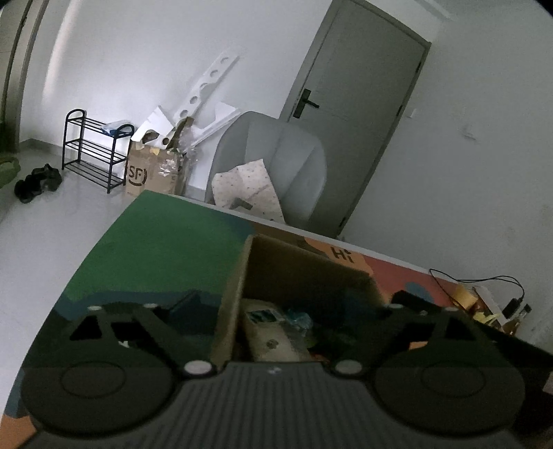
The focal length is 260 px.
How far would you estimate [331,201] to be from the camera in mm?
2133

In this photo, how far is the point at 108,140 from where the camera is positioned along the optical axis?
1670 mm

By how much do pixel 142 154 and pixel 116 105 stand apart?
1.890ft

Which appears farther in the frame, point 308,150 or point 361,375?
point 308,150

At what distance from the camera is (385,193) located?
1.768m

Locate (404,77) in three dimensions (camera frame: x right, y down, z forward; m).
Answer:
(1.039, -1.231, 1.607)

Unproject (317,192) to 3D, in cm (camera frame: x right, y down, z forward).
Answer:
(17.6, -15.8, 104.9)

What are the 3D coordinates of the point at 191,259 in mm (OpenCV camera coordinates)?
(-119, 41, 359)

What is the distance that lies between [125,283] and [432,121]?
184.5 cm

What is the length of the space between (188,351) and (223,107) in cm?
182.7

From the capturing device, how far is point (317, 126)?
5.929 feet

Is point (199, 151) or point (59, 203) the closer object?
point (59, 203)

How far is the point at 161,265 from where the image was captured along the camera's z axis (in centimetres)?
32.3

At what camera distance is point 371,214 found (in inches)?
74.20

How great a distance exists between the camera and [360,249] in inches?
24.20

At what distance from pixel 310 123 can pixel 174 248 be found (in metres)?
1.703

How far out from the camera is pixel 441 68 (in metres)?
1.300

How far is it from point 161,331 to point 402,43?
230.8cm

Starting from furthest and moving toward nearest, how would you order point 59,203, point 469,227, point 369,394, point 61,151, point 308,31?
point 61,151
point 308,31
point 59,203
point 469,227
point 369,394

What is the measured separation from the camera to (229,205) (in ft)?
3.196

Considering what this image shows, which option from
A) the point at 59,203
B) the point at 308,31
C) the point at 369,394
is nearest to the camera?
the point at 369,394

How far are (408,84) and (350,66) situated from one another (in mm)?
517

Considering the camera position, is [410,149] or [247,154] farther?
[410,149]
